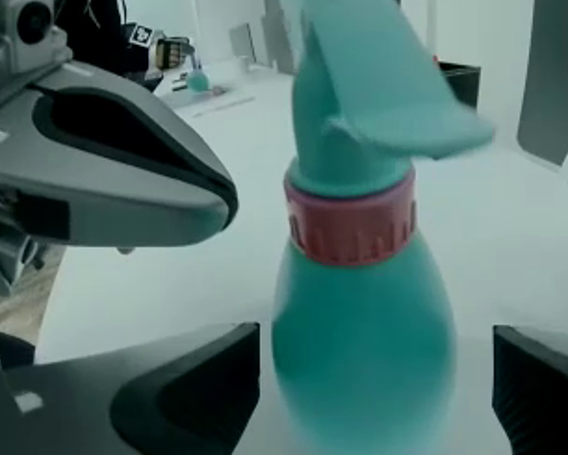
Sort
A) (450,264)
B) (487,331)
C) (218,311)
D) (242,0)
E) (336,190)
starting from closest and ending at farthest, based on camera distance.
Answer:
(336,190), (487,331), (450,264), (218,311), (242,0)

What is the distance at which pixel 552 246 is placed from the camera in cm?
16.9

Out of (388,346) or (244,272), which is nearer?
(388,346)

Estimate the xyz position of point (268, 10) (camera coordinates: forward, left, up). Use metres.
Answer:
(1.981, 0.238, 1.778)

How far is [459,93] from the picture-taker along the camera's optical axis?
0.889 feet

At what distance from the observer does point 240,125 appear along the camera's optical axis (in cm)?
58.9

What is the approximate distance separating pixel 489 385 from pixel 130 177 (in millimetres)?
200

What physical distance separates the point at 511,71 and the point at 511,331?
1.996 feet

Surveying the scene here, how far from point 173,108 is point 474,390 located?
1020 mm

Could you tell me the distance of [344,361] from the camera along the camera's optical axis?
67 mm

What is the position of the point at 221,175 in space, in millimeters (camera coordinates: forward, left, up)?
(112, 25, 20)

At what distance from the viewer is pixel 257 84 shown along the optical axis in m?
0.938

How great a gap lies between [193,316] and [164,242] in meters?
0.143

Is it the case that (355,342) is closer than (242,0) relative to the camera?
Yes

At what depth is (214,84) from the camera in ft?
3.698

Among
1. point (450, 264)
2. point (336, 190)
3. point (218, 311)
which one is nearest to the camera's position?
point (336, 190)

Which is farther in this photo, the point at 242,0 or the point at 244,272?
the point at 242,0

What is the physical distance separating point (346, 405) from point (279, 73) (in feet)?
3.886

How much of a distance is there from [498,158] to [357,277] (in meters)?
0.353

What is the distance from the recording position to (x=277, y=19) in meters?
0.897

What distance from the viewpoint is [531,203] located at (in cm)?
21.1

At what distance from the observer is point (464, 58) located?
0.470 metres

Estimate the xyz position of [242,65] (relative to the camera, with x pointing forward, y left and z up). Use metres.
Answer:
(1.254, 0.237, 0.762)
